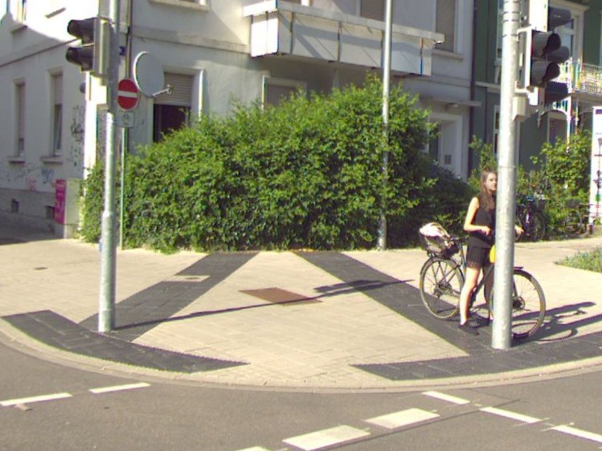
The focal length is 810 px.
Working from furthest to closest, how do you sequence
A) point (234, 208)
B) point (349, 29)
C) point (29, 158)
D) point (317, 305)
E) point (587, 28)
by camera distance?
1. point (587, 28)
2. point (29, 158)
3. point (349, 29)
4. point (234, 208)
5. point (317, 305)

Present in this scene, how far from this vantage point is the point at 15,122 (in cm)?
2296

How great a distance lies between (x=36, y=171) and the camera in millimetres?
21106

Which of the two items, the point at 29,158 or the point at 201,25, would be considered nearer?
the point at 201,25

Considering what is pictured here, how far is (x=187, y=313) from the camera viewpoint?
931 centimetres

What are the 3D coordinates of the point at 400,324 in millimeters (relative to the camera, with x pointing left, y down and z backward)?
(-1095, 1044, -8894)

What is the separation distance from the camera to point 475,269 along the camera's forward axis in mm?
8726

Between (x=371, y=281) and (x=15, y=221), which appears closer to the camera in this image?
(x=371, y=281)

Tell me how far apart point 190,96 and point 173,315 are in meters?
10.6

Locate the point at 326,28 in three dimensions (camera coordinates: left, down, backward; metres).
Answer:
(-0.64, -4.66, -19.67)

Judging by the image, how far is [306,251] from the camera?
49.5 feet

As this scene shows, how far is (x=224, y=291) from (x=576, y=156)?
14702mm

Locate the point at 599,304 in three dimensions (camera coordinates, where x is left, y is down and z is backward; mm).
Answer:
(-3815, 973, -10164)

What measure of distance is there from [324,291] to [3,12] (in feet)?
55.7

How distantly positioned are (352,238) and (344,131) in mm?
2032

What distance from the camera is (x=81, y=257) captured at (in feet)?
47.9

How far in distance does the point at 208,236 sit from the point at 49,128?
23.7 ft

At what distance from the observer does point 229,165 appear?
15.1 m

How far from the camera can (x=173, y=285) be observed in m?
11.2

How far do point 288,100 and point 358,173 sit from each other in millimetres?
2761

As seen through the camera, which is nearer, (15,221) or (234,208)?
(234,208)

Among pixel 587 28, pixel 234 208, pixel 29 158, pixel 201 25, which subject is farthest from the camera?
pixel 587 28

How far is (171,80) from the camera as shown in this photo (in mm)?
18575
